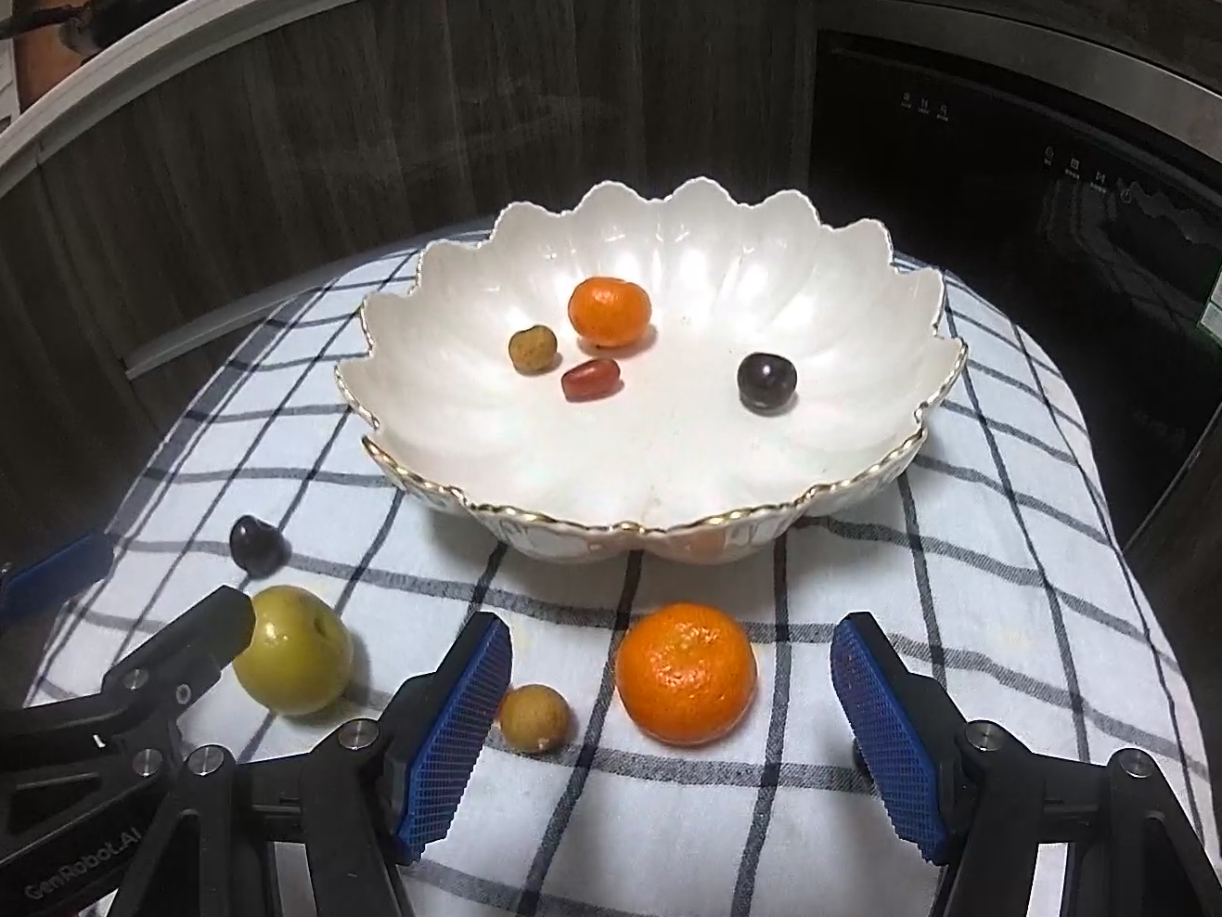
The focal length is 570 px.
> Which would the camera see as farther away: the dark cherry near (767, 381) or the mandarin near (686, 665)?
The dark cherry is further away.
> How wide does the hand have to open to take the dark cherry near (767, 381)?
Around 2.8 cm, I'd say.
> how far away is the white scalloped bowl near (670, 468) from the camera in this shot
Depth: 25.4 cm.
